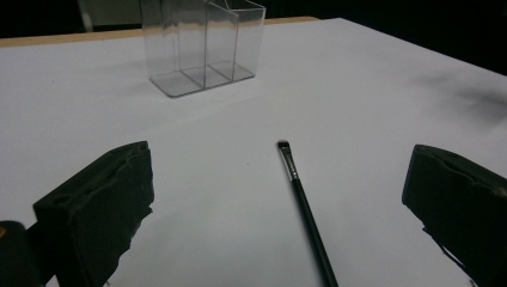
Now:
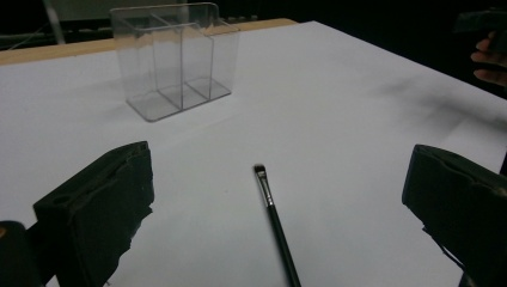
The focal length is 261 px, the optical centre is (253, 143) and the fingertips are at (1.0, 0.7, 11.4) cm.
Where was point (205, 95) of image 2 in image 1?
[228, 76]
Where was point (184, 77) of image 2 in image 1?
[208, 59]
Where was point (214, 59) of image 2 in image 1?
[238, 45]
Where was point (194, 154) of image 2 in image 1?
[214, 129]
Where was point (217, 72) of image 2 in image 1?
[240, 57]
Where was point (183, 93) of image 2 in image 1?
[206, 74]
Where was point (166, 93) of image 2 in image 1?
[189, 73]
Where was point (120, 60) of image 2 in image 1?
[146, 43]
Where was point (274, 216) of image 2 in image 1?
[300, 191]
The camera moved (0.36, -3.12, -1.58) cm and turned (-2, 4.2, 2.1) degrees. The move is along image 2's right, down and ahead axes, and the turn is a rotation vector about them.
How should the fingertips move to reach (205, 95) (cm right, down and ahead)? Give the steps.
Match in image 1: (228, 76)
Lens distortion: small
With the camera's turn undone = (228, 76) rotated by (2, -4.2, -2.1) degrees = (206, 67)
Disparity in y = 67 - 95 = -28 px
Pixels from centre = 67 - 143 = -76 px
Depth = (focal length * move down - pixels from centre * move ahead) / disparity = (261 * (-3.12) - (-76) * (-1.58)) / (-28) = (-814.32 - 120.08) / (-28) = -934.4 / (-28) = 33.4 cm
Right of the camera: about -6.2 cm
Down from the camera: about -6.3 cm
Offset = (right, down, depth) - fingertips = (-6.2, -6.3, 33.4) - (1.0, 0.7, 11.4) = (-7.2, -7.0, 22.0) cm
Between the fingers? no
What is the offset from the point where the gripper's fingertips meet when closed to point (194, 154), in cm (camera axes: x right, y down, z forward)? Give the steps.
Match in image 1: (214, 129)
Lens distortion: small
With the camera's turn undone = (214, 129) rotated by (2, -4.2, -2.1) degrees = (193, 121)
Disparity in y = 121 - 154 = -33 px
Pixels from centre = 121 - 143 = -22 px
Depth = (focal length * move down - pixels from centre * move ahead) / disparity = (261 * (-3.12) - (-22) * (-1.58)) / (-33) = (-814.32 - 34.76) / (-33) = -849.08 / (-33) = 25.7 cm
Right of the camera = (x - centre x) * depth / focal length = (194 - 253) * 25.7 / 261 = -5.8 cm
Down from the camera = (y - centre y) * depth / focal length = (154 - 143) * 25.7 / 261 = 1.1 cm
Offset = (right, down, depth) - fingertips = (-5.8, 1.1, 25.7) - (1.0, 0.7, 11.4) = (-6.8, 0.4, 14.3) cm
Between the fingers? no
